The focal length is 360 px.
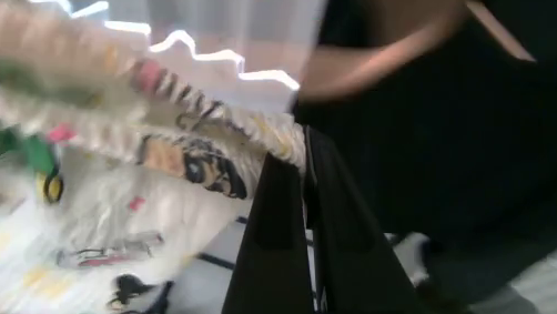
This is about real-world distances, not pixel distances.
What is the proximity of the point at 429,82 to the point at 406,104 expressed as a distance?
40mm

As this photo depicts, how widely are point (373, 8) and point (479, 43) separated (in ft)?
0.454

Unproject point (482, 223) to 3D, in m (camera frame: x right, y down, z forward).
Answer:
(0.184, 0.060, 0.328)

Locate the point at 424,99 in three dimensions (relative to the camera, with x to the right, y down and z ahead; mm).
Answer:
(148, -59, 367)

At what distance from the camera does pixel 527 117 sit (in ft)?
0.907

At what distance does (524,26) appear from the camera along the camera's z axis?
266 millimetres

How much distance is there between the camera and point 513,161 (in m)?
0.292

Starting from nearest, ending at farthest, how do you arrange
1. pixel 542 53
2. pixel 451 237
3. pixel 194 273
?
pixel 542 53, pixel 451 237, pixel 194 273

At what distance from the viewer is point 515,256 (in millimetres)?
306

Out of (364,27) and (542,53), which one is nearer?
(542,53)

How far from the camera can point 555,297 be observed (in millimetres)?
746

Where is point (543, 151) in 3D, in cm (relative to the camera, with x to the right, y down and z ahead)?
(19.9, -0.4, 27.2)

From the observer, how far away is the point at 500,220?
0.313 metres

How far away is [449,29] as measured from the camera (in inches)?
12.66

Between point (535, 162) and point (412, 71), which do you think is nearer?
point (535, 162)

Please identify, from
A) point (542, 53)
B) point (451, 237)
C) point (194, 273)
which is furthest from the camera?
point (194, 273)

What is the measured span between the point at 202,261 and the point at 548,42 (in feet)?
3.053

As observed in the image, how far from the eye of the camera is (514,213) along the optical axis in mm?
301

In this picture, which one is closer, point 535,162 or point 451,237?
point 535,162

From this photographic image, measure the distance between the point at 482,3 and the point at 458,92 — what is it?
0.250ft

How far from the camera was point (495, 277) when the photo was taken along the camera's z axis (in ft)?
1.088

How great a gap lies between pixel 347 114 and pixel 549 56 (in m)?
0.242

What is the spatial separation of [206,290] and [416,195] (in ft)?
2.449
